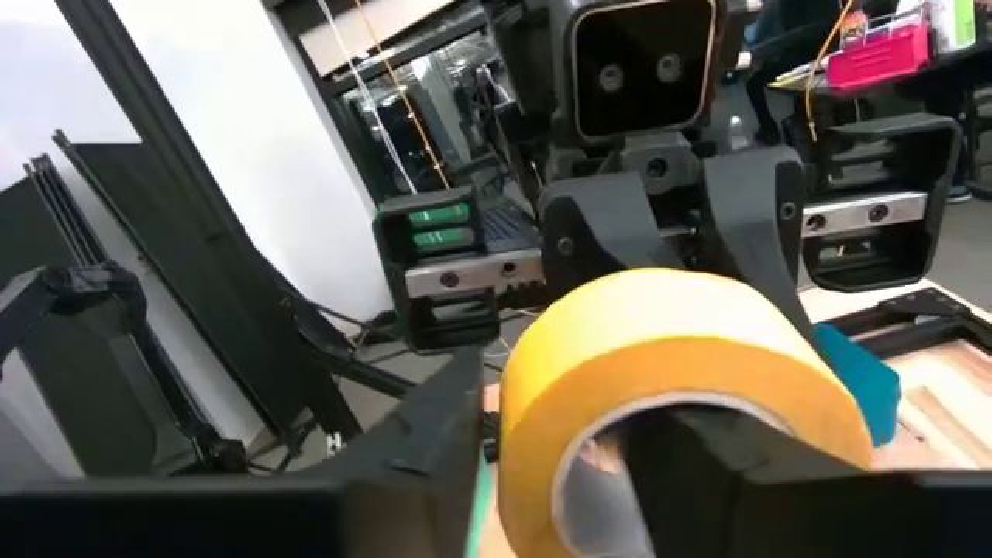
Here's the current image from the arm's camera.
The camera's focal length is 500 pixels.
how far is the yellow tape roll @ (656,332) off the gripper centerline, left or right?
right by 0.012 m
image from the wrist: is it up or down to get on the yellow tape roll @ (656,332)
up
